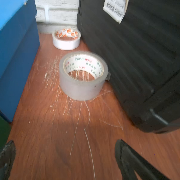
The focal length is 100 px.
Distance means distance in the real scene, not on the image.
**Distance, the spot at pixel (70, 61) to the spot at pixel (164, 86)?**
about 16 cm

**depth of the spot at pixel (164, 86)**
about 13 cm

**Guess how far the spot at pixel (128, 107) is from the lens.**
about 19 cm

